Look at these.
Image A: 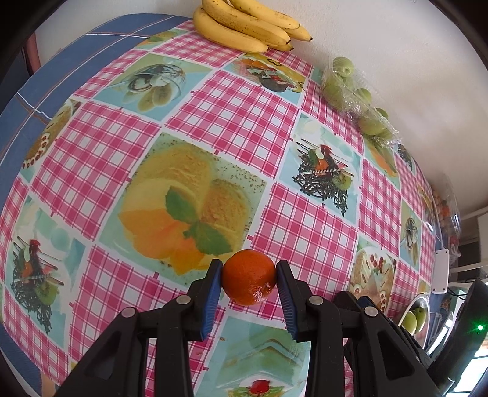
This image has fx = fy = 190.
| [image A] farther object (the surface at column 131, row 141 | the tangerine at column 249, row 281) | surface at column 131, row 141 |
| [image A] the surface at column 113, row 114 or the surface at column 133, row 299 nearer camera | surface at column 133, row 299 |
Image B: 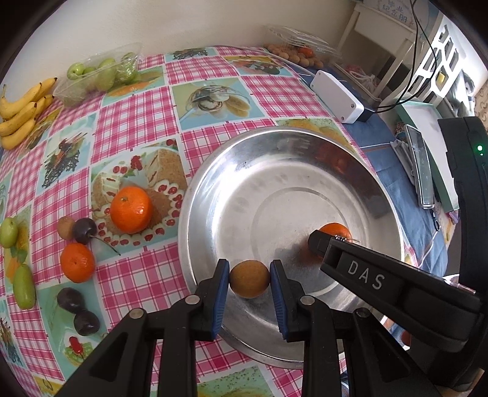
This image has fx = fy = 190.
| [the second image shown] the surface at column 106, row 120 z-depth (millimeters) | 188 |
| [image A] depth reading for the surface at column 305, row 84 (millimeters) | 249 |
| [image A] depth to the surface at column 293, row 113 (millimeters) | 210 |
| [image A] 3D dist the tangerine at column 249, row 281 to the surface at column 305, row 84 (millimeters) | 314 |
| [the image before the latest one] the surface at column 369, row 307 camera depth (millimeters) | 64 |
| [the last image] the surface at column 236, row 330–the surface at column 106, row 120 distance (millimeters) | 305 |
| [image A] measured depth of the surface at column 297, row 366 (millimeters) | 138 |
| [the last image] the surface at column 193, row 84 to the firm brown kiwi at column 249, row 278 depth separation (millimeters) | 127 |
